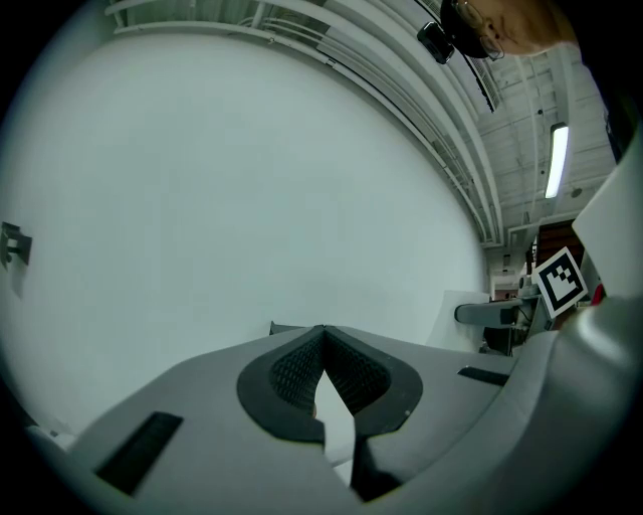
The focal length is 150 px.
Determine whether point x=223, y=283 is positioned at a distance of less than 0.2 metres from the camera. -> no
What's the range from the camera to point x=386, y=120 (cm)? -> Point x=386, y=120 sits about 87.2 centimetres away.
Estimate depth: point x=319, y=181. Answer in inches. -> About 19.7 inches from the camera.
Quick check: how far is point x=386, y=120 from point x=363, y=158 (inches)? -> Best guess: 26.6 inches.
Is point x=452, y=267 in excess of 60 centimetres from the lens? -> yes
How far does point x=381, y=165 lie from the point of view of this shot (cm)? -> 70.9 centimetres or so.
